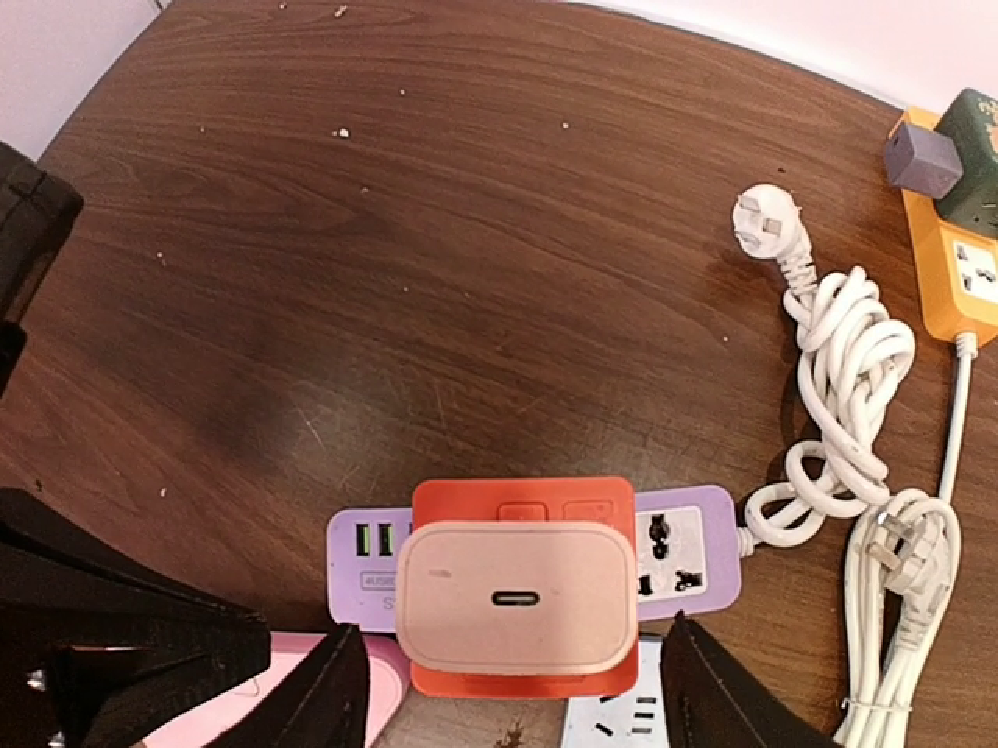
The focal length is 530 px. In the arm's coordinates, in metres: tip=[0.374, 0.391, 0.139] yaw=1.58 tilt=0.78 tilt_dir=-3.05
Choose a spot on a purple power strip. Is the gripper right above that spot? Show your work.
Purple power strip: at (697, 575)
Going straight down, the gripper lands at: (541, 604)
Gap right in the image ~ 0.059 m
Gap up in the image ~ 0.009 m
Image right, in the arm's axes = (cos(yaw), sin(yaw)) = (cos(1.58), sin(1.58)) = (-0.009, 1.000)
Image up, in the arm's axes = (-sin(yaw), cos(yaw)) = (-1.000, -0.009)
Move = gap right * image right + gap up * image up = 0.059 * (-0.009, 1.000) + 0.009 * (-1.000, -0.009) = (-0.010, 0.059) m
New position = tip + move = (0.374, 0.391) + (-0.010, 0.059) = (0.364, 0.450) m
Distance to move = sqrt((-0.010)**2 + 0.059**2) = 0.060 m
Lined up (within 0.02 m)? 0.060 >= 0.02, so no
